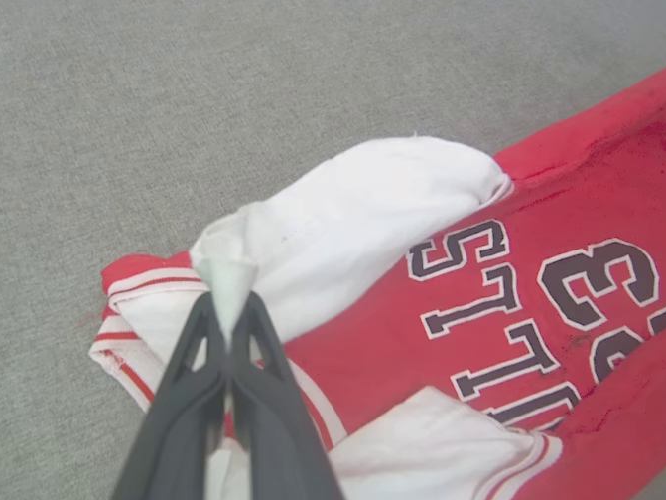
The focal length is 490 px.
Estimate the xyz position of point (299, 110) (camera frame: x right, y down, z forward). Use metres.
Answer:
(-0.022, -0.088, 0.313)

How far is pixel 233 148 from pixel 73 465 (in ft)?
0.610

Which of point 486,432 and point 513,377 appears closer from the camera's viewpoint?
point 486,432

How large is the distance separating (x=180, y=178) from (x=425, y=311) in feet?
0.490

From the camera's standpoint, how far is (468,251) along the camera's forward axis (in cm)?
28.8

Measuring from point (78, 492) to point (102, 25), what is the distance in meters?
0.296

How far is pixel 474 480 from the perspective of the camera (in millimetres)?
218

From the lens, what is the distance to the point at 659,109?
0.304 metres

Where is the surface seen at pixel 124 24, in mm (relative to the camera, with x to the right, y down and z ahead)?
(-143, -157, 323)

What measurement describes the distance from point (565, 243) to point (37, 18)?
374 millimetres

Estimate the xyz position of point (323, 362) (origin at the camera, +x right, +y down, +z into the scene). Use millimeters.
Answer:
(-5, 53, 232)

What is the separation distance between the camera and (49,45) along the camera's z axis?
29.6 cm

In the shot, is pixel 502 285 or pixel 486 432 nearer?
pixel 486 432

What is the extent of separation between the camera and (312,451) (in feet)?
0.223

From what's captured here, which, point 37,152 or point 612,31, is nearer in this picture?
point 37,152

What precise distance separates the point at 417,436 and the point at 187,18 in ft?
1.017

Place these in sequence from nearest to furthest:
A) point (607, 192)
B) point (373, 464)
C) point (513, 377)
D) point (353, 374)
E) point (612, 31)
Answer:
point (373, 464) → point (353, 374) → point (513, 377) → point (607, 192) → point (612, 31)

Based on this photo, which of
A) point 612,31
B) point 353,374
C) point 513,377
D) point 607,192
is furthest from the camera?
point 612,31

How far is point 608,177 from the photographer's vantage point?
35.5cm

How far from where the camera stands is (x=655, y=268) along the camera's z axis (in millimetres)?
329

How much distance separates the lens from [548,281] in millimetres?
298

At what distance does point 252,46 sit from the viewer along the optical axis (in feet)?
1.106

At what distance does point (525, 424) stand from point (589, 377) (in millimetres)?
51
